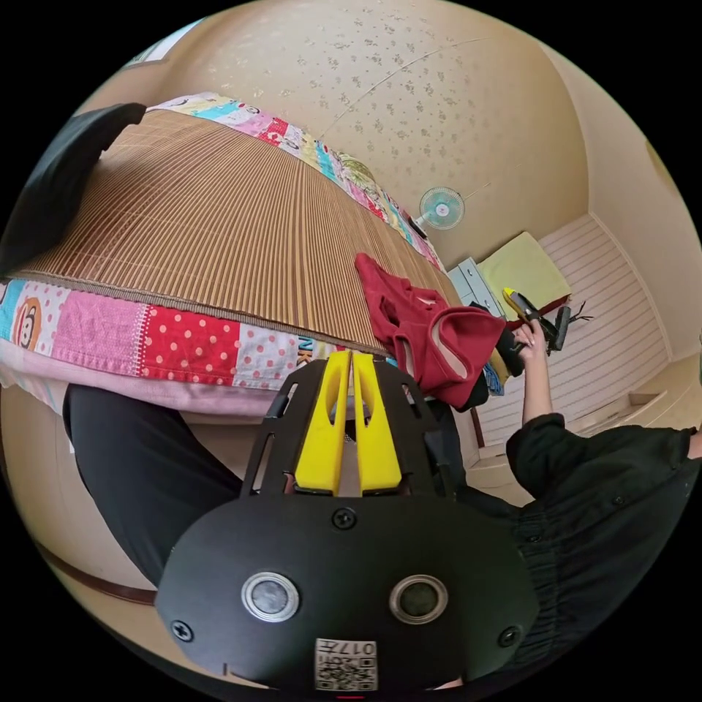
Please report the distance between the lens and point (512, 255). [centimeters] About 206.8 centimeters.
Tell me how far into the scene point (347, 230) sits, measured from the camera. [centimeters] About 62.7 centimeters.
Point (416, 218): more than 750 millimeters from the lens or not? Yes.
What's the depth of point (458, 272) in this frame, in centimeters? About 247.2 centimeters.
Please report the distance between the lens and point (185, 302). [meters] About 0.202 meters.
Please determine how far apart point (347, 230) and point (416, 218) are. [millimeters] About 1678 millimeters.
